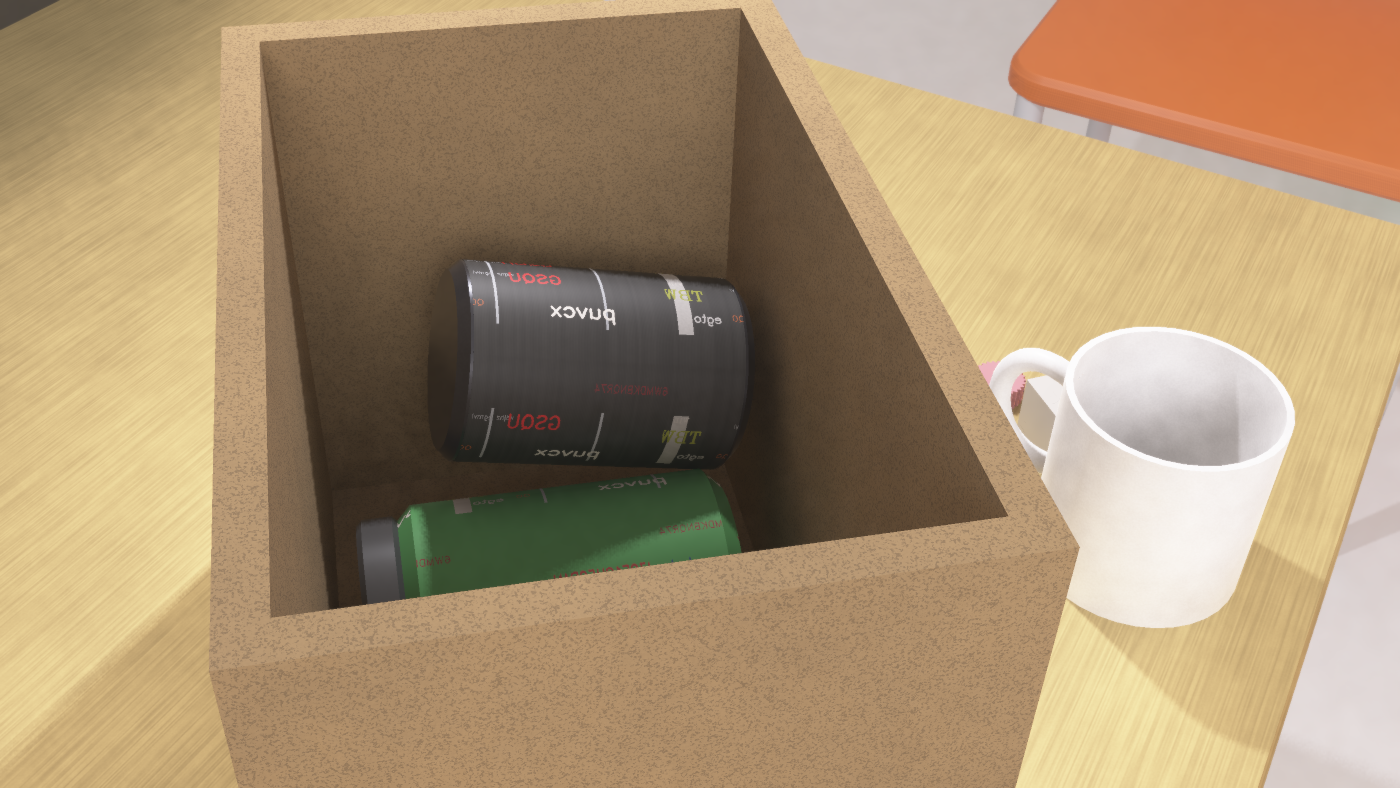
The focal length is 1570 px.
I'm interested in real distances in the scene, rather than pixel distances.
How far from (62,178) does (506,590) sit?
63.2cm

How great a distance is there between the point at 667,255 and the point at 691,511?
5.03 inches

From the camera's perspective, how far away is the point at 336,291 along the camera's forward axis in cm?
62.5

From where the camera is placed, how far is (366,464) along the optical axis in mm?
685

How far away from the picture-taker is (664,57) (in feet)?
1.94

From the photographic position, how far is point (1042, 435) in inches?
28.35

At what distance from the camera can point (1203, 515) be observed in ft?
1.99

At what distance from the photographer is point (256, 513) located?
37.3 centimetres

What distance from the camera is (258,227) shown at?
1.521 ft

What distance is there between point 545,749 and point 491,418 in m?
0.19

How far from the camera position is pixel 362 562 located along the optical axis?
550mm

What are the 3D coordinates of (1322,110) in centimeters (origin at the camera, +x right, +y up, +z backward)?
(56.5, 25.7, -142.7)

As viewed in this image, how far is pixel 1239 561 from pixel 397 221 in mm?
366

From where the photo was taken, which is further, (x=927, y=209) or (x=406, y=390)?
(x=927, y=209)

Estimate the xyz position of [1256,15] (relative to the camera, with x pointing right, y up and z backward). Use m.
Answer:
(0.556, 0.378, -1.570)

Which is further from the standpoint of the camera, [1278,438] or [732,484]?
[732,484]

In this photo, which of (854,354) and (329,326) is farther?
(329,326)
